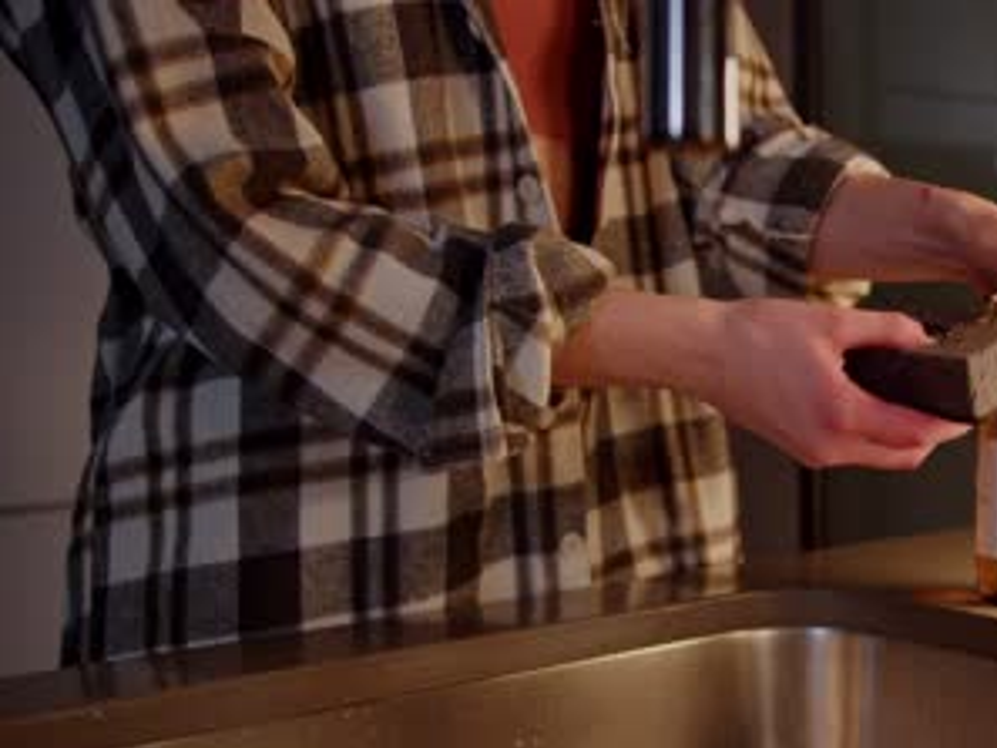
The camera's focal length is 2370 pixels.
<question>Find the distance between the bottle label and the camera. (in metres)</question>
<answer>The camera is 1.41 m from the bottle label.</answer>
